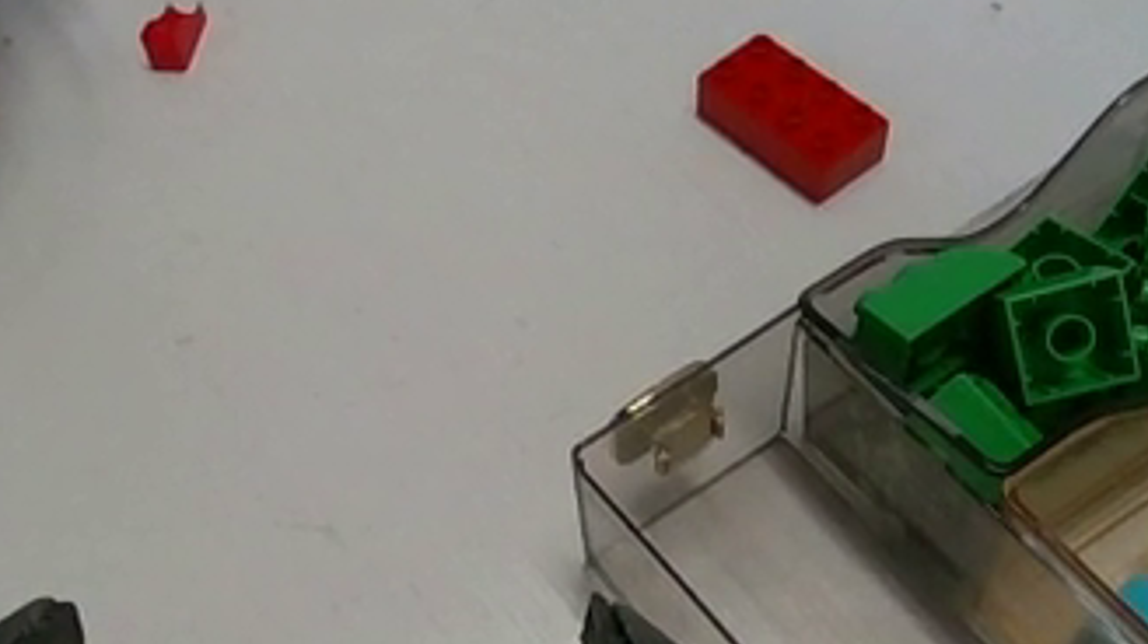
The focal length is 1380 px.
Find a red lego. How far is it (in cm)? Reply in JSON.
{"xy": [764, 96], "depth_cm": 48.7}
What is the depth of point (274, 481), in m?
0.465
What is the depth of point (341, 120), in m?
0.545
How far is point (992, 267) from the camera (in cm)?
39.3
